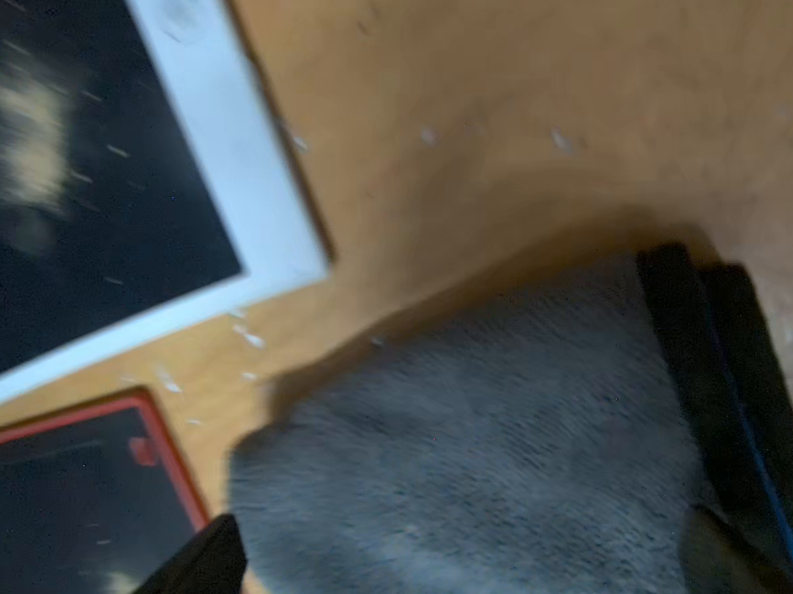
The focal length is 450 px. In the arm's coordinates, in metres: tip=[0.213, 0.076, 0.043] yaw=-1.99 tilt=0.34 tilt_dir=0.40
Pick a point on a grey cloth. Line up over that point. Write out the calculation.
Grey cloth: pixel (463, 501)
Spot straight below the gripper: (475, 455)
Offset right in the picture ≈ -0.003 m
Offset up in the picture ≈ -0.012 m
Picture right, in the arm's axes = (cos(yaw), sin(yaw)) = (cos(-1.99), sin(-1.99)) = (-0.407, -0.913)
Picture up, in the arm's axes = (-sin(yaw), cos(yaw)) = (0.913, -0.407)
Move = offset right * picture right + offset up * picture up = -0.003 * (-0.407, -0.913) + (-0.012) * (0.913, -0.407) = (-0.010, 0.008) m
Goal = tip + move = (0.213, 0.076) + (-0.010, 0.008) = (0.203, 0.084) m
Distance to move = sqrt((-0.010)^2 + 0.008^2) = 0.013 m
Lined up before the move (within 0.02 m)? 0.013 < 0.02, so yes
